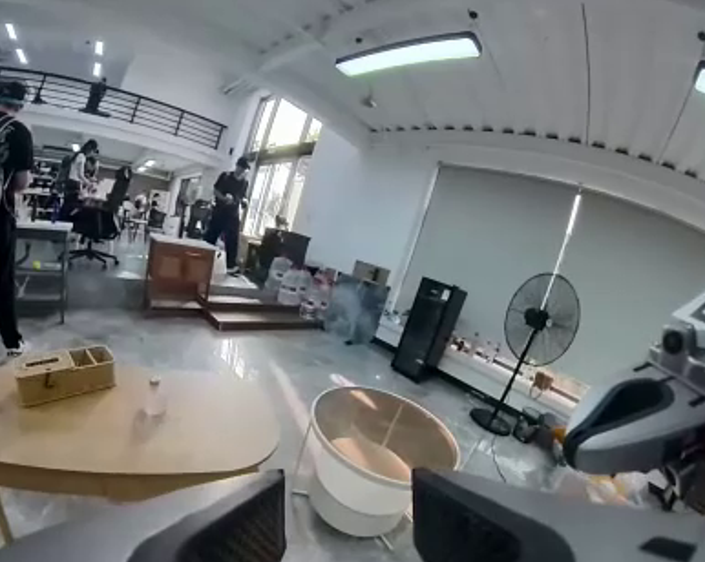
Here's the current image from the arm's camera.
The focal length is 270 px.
Any table in view? Yes or no?
yes
Need depth of the small container at (154, 395) from the camera. Use m. Answer in a sentence.
The small container at (154, 395) lies at roughly 0.66 m from the camera.
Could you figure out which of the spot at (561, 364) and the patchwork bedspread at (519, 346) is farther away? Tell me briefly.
This photo doesn't show any patchwork bedspread.
